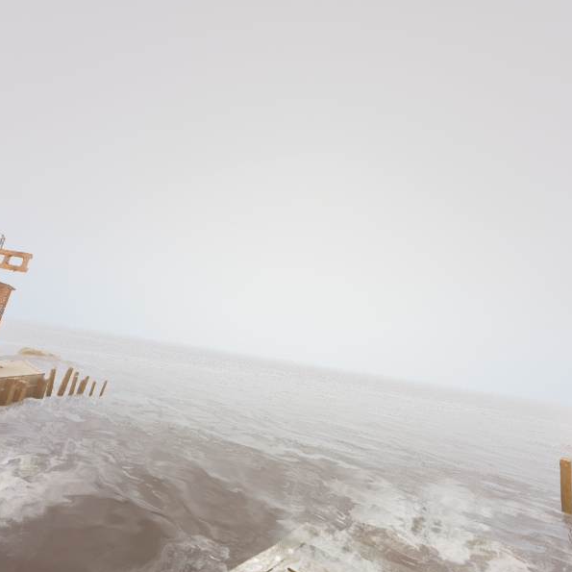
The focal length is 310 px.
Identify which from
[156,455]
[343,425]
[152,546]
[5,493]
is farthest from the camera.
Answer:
[343,425]

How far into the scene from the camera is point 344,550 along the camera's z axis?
8.67m

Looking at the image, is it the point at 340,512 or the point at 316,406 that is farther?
the point at 316,406

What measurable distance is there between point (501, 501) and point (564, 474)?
187 inches

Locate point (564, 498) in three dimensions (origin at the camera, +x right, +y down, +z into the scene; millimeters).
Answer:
(12200, 9366, 13616)

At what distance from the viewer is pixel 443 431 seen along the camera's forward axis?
126ft

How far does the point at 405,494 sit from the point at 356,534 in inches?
285

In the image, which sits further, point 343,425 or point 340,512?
point 343,425

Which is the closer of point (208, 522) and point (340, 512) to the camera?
point (208, 522)

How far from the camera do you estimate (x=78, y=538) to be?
8.36 m

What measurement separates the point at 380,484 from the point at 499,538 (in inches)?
213

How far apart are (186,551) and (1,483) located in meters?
6.29

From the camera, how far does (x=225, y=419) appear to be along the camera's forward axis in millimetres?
25948

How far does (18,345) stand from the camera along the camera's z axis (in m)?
63.2

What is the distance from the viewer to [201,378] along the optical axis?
55.7m

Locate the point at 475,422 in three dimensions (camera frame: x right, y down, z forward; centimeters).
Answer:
(3298, 2405, 5403)

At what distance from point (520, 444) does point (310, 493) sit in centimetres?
3738

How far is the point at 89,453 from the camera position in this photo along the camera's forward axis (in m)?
14.5

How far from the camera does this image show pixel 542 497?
1871 centimetres

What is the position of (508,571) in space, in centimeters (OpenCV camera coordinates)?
(660, 854, 924)

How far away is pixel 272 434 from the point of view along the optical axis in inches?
930

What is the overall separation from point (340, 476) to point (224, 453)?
6583mm

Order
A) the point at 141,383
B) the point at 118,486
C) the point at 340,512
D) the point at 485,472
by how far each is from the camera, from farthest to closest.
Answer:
the point at 141,383 → the point at 485,472 → the point at 340,512 → the point at 118,486
